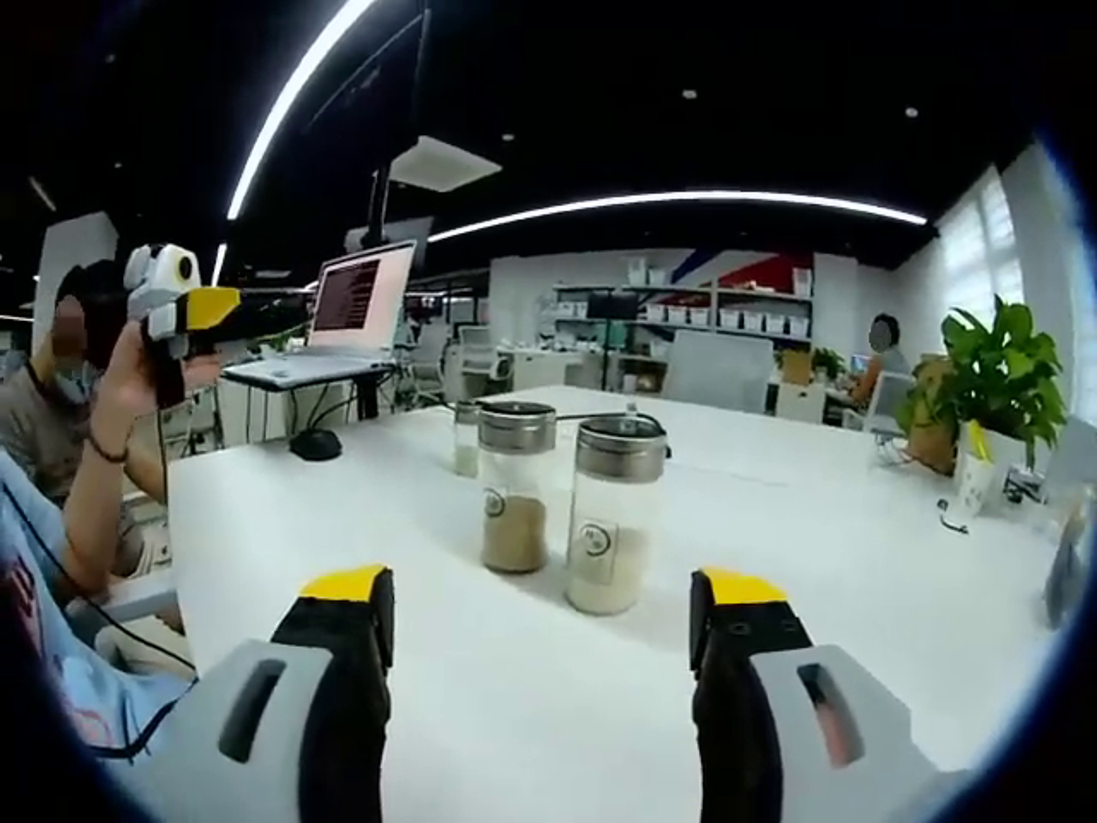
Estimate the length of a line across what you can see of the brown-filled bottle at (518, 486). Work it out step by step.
True size ≈ 4.3 cm
Endpoints: (482, 486), (544, 486)
Apparent size = 544 - 482 = 62 px
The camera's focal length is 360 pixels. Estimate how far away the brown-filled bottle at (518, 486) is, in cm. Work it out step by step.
Depth = focal length * true size / apparent size = 360 * 4.3 / 62 = 25.0 cm
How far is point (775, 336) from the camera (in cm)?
399.6
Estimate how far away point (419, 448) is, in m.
0.529
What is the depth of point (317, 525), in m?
0.281
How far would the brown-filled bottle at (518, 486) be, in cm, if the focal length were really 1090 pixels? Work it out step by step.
Depth = focal length * true size / apparent size = 1090 * 4.3 / 62 = 75.6 cm
